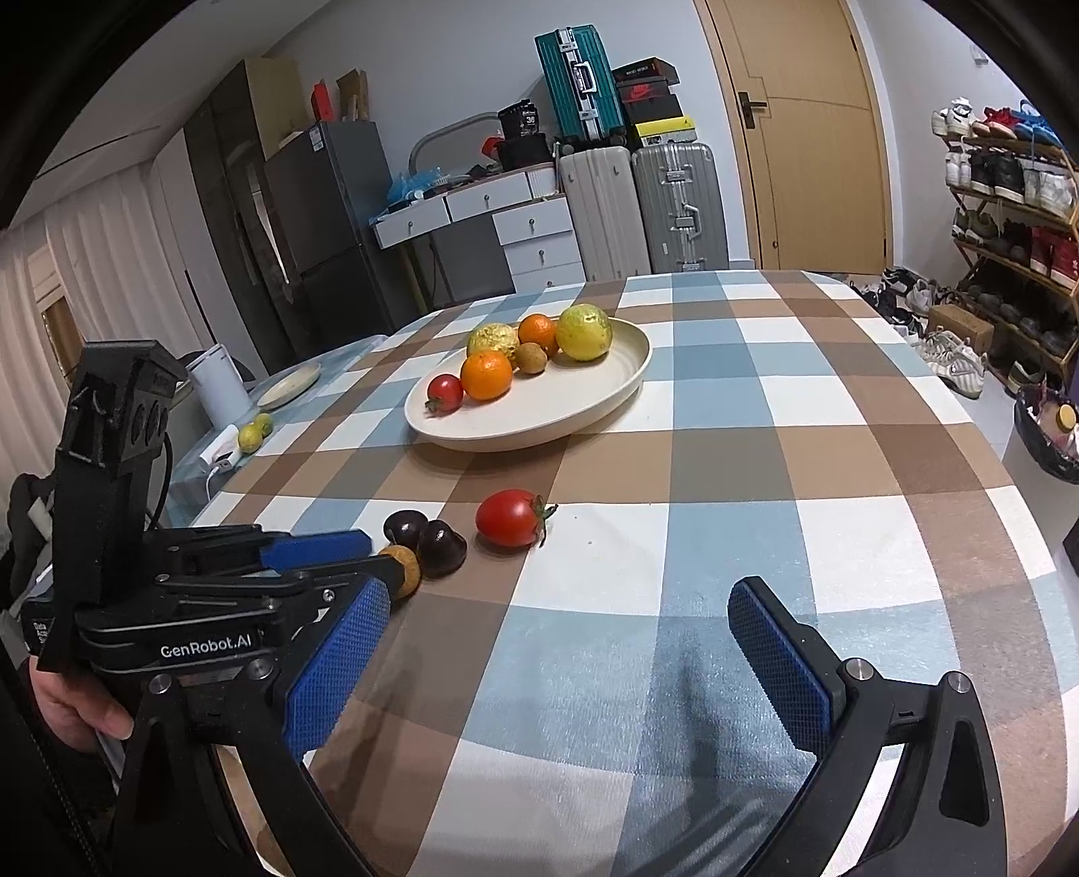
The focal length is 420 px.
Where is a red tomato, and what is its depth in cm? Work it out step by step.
Pixel: (508, 518)
Edges: (479, 506), (546, 531)
Span in the image = √((546 - 479)² + (531 - 506)²) = 72 px
Actual span ≈ 3.6 cm
Distance from the camera = focal length × actual span / span in the image = 420 × 3.6 / 72 = 21.0 cm
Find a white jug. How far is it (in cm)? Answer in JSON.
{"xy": [220, 385], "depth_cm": 92.3}
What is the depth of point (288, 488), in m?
0.329
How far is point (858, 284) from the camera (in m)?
2.102
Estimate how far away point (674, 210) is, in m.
1.691
